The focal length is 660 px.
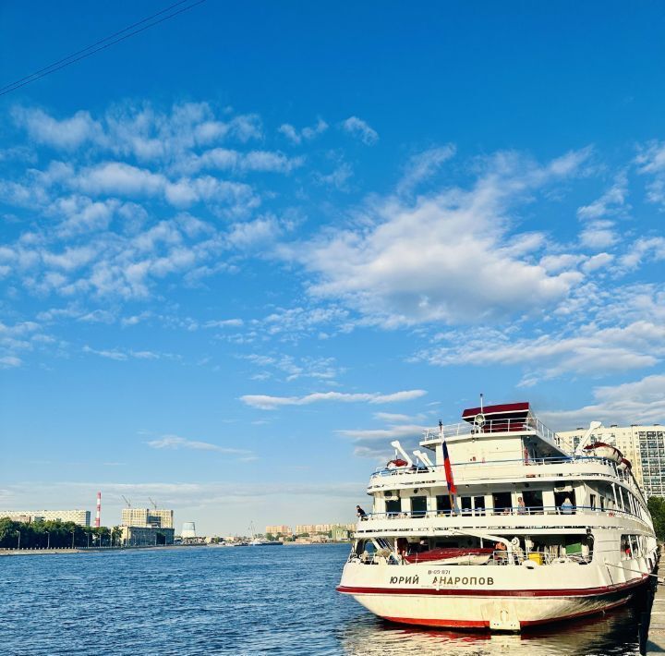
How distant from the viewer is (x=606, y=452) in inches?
1511

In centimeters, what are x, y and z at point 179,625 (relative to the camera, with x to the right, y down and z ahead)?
(-923, 1798, 3978)

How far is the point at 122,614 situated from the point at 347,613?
16619mm

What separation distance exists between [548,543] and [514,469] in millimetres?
3851

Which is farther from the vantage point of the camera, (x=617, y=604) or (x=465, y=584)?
(x=617, y=604)

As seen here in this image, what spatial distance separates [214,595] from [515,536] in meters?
39.2

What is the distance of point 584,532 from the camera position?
93.3 ft

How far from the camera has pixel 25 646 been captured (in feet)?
113

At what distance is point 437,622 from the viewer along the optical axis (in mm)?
27672

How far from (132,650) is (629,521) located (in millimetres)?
27192

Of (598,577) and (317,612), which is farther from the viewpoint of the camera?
(317,612)

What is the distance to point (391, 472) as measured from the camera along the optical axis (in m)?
34.1

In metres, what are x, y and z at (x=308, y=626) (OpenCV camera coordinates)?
(-1.33, 16.86, 37.19)

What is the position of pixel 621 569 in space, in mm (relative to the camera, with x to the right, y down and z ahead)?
(13858, 11596, 31641)

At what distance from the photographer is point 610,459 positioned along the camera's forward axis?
38750 millimetres

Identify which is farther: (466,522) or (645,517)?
(645,517)

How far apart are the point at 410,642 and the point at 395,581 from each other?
242cm

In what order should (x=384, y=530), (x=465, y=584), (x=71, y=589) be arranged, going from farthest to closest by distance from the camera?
(x=71, y=589)
(x=384, y=530)
(x=465, y=584)

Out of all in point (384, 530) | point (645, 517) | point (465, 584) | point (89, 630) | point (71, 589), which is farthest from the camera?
point (71, 589)

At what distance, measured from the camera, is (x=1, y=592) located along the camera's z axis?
231 ft

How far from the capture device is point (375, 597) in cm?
2877

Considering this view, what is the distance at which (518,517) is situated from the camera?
28.9m

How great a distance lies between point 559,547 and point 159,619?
26.9 m
